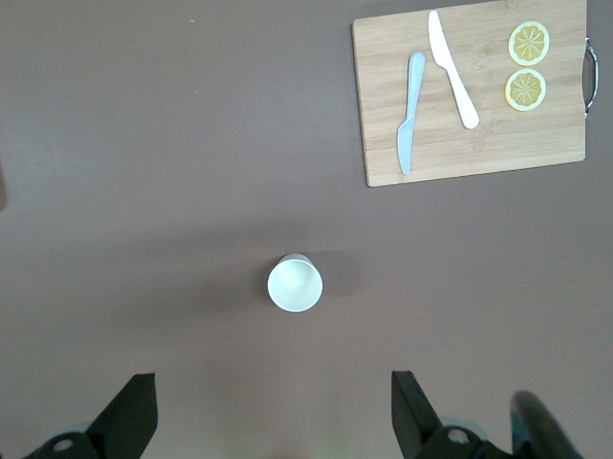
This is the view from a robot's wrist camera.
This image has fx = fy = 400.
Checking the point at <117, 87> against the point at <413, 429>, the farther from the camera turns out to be the point at <117, 87>.
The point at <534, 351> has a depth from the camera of 0.672 m.
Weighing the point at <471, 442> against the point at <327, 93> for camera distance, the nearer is the point at <471, 442>.
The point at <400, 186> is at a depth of 0.620 m.
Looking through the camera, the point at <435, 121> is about 0.592 m away.
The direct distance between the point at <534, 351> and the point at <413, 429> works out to 0.672 m.
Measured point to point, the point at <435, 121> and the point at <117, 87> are 0.473 m apart.
